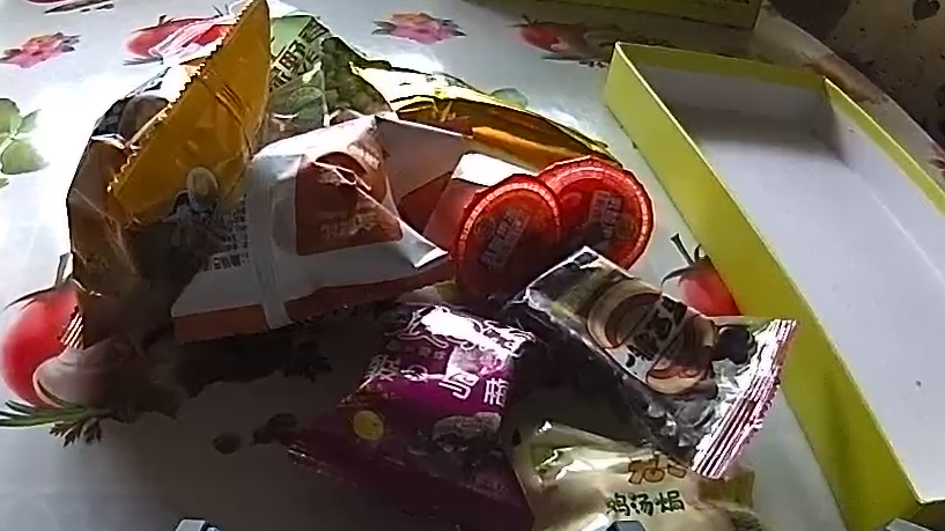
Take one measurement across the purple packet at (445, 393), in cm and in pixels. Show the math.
Actual size ≈ 5.8 cm
Opposite edges: (402, 508), (476, 314)
Size in the image = √((476 − 402)² + (508 − 314)²) = 208 px
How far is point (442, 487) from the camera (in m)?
0.176
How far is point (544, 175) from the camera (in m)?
0.242
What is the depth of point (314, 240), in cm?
19.0
